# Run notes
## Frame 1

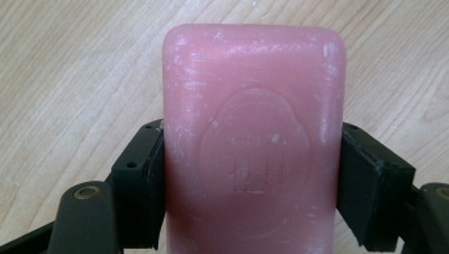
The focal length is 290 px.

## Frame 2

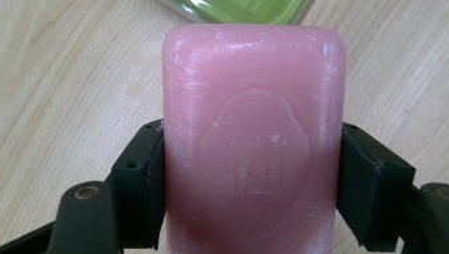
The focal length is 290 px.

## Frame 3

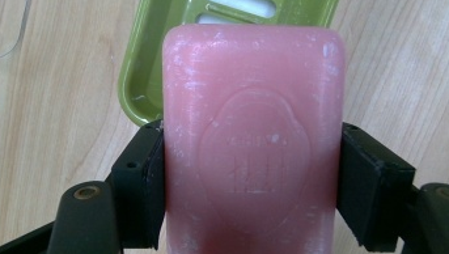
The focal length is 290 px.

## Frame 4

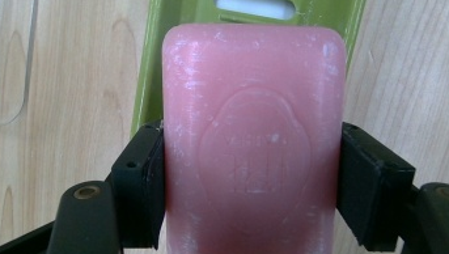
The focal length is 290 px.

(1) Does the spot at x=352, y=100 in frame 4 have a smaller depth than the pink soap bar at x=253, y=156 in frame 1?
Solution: no
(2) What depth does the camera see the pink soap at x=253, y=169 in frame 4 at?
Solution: approx. 3.0 inches
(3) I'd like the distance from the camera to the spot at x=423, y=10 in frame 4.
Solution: approx. 6.0 inches
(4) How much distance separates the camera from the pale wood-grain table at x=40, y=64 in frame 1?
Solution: approx. 5.4 inches
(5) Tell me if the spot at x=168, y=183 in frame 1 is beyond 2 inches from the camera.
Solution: yes
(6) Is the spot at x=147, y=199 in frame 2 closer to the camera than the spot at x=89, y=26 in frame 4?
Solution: yes
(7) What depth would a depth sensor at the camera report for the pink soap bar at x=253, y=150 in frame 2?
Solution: approx. 3.0 inches
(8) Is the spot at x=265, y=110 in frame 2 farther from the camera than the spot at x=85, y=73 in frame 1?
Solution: no
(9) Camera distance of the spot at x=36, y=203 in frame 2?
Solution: approx. 7.1 inches
